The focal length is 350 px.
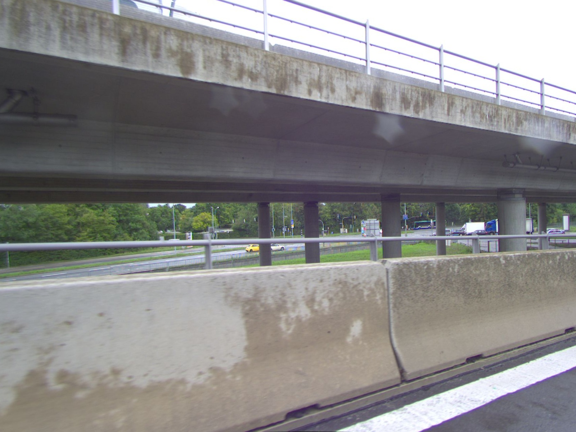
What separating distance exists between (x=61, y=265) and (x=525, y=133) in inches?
2659

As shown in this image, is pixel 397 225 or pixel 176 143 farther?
pixel 397 225

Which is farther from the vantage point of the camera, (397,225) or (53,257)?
(53,257)

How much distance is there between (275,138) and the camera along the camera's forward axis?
9.84 meters

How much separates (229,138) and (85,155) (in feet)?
10.4

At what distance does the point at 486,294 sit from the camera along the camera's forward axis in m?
3.86

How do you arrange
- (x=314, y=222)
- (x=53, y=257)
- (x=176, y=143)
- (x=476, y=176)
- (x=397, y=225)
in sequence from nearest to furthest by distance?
(x=176, y=143), (x=476, y=176), (x=397, y=225), (x=314, y=222), (x=53, y=257)

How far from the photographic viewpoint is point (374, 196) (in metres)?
31.5

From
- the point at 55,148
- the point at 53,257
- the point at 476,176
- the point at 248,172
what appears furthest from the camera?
the point at 53,257

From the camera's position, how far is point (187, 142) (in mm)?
8827

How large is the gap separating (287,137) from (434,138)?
4.56m

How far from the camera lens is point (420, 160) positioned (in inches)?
496

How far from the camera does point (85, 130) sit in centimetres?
781

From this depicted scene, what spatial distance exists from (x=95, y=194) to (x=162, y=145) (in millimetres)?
15472

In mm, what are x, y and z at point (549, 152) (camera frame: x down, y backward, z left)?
(-2475, -13638, -10516)

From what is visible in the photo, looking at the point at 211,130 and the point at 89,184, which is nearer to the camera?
the point at 211,130

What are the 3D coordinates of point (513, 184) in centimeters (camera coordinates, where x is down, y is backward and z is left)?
(-142, -1577, -1044)

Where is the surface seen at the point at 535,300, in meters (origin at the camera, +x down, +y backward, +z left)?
(1.04, -4.35, -3.17)

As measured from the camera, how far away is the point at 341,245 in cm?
7019

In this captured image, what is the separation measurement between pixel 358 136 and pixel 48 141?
7.43m

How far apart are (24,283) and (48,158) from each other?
47587 mm

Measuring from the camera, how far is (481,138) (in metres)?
10.8

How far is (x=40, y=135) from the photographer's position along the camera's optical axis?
7.48 meters
